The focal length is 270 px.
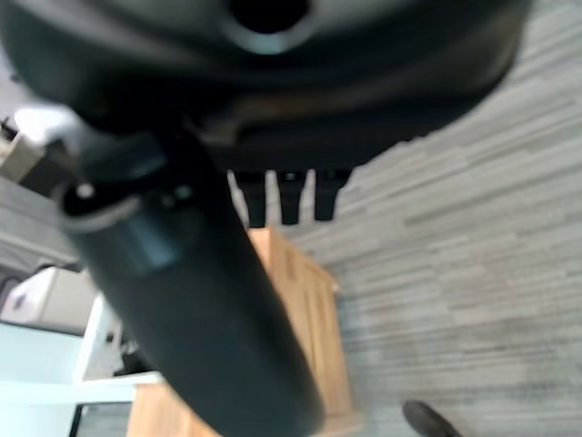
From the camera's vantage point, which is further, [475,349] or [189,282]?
[475,349]

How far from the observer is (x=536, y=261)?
646 mm

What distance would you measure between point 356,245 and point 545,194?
51.4 centimetres

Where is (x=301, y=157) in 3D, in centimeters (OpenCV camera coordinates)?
(0.3, -2.0, 7.8)

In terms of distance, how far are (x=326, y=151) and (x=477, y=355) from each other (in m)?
0.780

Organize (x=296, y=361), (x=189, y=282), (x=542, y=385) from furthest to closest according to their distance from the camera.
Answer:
1. (x=542, y=385)
2. (x=296, y=361)
3. (x=189, y=282)

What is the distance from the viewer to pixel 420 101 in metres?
0.056

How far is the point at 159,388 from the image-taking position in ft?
2.047

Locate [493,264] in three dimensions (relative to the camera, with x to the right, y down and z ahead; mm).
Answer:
(515, 93, 695)

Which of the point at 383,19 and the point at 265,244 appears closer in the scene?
the point at 383,19

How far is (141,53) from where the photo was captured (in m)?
0.045

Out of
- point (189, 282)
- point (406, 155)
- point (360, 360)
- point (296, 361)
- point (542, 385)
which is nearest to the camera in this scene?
point (189, 282)

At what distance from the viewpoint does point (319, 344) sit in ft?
2.091

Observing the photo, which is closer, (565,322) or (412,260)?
(565,322)

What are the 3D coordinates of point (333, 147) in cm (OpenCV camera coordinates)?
(1.2, -2.1, 7.3)

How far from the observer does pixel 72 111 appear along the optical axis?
5.4 centimetres

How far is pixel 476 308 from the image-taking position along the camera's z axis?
67.9cm

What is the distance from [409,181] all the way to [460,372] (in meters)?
0.576

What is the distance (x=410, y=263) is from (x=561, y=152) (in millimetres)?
472

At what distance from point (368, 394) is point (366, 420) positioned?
60 millimetres

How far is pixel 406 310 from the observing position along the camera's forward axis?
2.533ft

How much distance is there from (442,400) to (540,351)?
0.772ft

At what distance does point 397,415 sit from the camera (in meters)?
0.690
